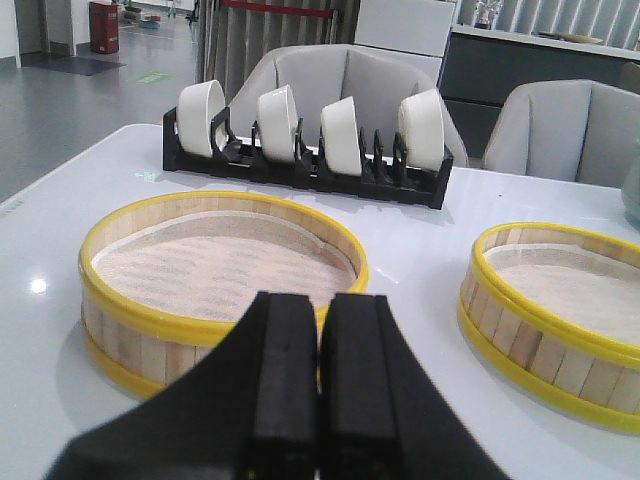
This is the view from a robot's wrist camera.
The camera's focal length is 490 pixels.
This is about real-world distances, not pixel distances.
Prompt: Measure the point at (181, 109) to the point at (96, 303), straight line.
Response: 407 mm.

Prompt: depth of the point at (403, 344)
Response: 95 mm.

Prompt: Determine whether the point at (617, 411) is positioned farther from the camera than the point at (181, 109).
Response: No.

